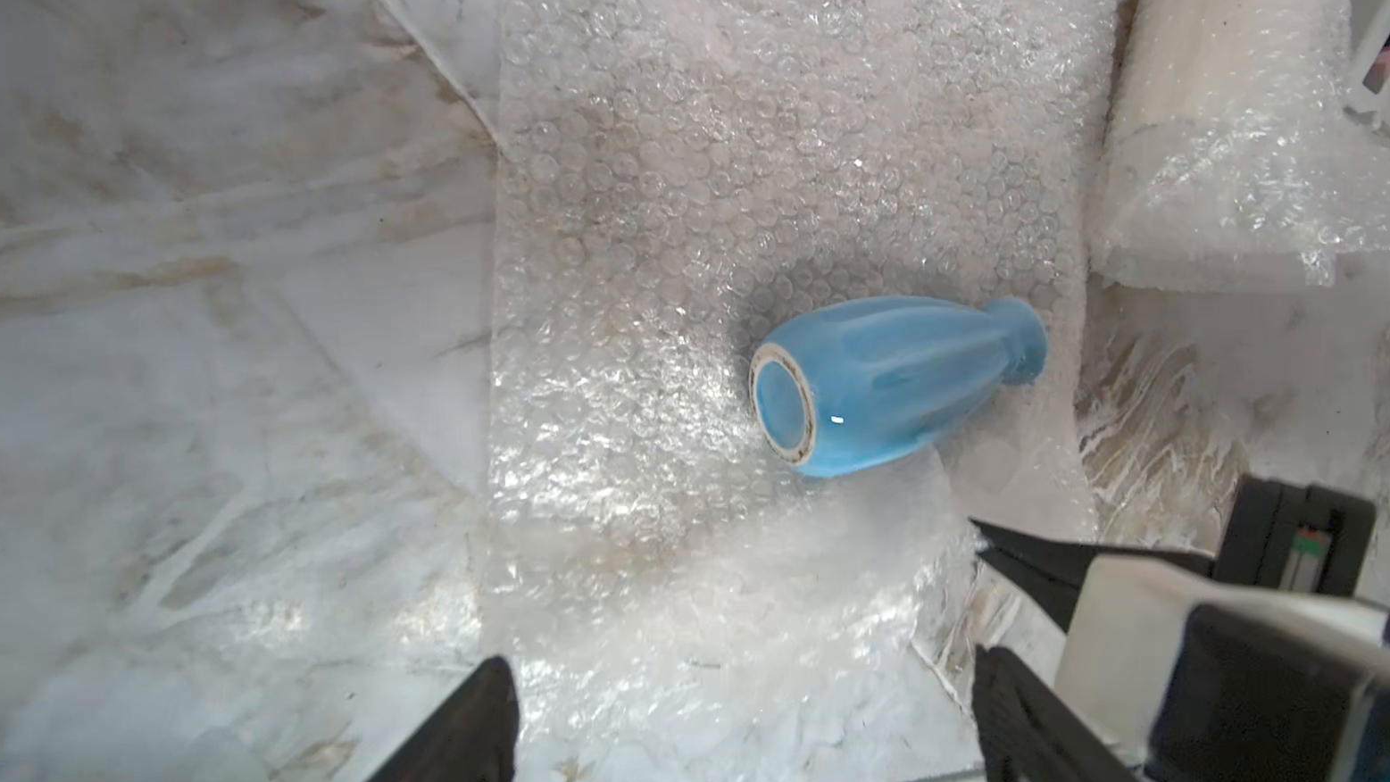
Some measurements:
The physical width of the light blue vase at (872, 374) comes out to 5.3 cm.
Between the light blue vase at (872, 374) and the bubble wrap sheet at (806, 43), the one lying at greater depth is the bubble wrap sheet.
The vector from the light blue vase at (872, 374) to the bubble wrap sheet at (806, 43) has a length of 13.4 cm.
